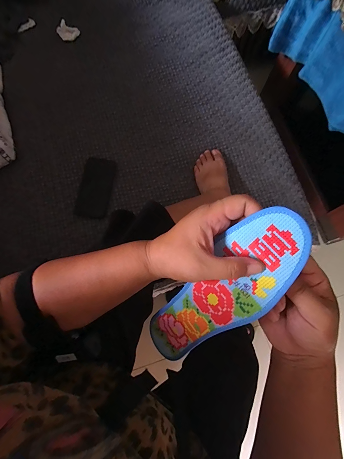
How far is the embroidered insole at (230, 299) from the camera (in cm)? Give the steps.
Edge pixels: (291, 210), (170, 360)
Physical size parallel to the image plane ≈ 20.4 cm
Size in the image = √((291 - 170)² + (360 - 210)²) = 193 px
Focal length ≈ 240 px
Depth = focal length × physical size / size in the image = 240 × 20.4 / 193 = 25.4 cm
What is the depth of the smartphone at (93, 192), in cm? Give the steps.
Edge pixels: (103, 158), (88, 219)
Physical size parallel to the image plane ≈ 15.9 cm
Size in the image = √((103 - 88)² + (219 - 158)²) = 63 px
Depth = focal length × physical size / size in the image = 240 × 15.9 / 63 = 60.6 cm
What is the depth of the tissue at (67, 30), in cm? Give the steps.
Edge pixels: (57, 26), (77, 38)
Physical size parallel to the image plane ≈ 7.2 cm
Size in the image = √((77 - 57)² + (38 - 26)²) = 23 px
Depth = focal length × physical size / size in the image = 240 × 7.2 / 23 = 75.1 cm
